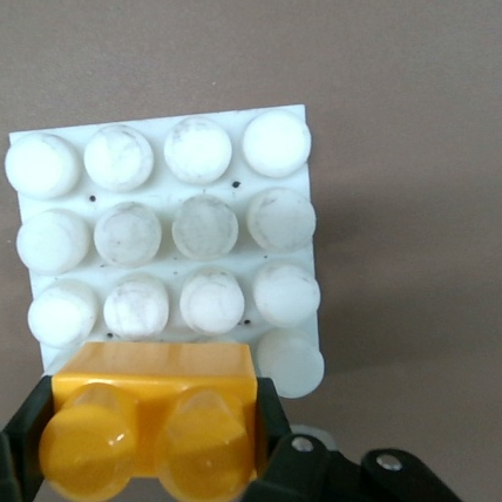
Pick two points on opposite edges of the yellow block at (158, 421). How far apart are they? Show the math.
True size ≈ 5.8 cm
Edges: (52, 420), (254, 423)
Size in the image = √((254 - 52)² + (423 - 420)²) = 202 px
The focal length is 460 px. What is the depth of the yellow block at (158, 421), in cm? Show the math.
Depth = focal length · true size / size in the image = 460 · 5.8 / 202 = 13.2 cm
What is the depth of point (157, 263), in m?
0.197
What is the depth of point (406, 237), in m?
0.209
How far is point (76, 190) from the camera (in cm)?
19.8
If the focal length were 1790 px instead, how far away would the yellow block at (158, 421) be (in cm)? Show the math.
Depth = focal length · true size / size in the image = 1790 · 5.8 / 202 = 51.4 cm
